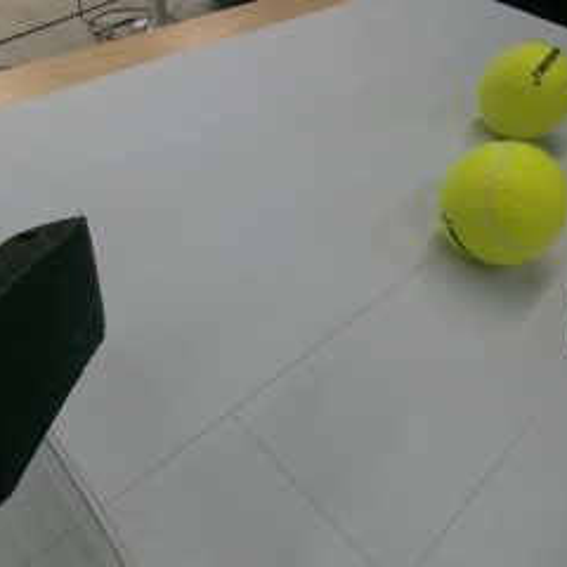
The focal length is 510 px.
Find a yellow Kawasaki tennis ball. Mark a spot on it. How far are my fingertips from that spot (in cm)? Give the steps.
Where the fingertips would meet: at (326, 261), depth ≈ 10.8 cm
Yellow Kawasaki tennis ball: at (504, 192), depth ≈ 24.7 cm
Forward = object depth - fingertip depth = 24.7 - 10.8 = 13.9 cm
Right of the fingertips ≈ 9.2 cm
Down from the fingertips ≈ -3.9 cm
Straight-line distance = √(forward² + right² + down²) = √(13.9² + 9.2² + (-3.9)²) = 17.1 cm
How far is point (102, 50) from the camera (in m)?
0.485
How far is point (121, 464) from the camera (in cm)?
19.7
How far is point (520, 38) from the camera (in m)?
0.526
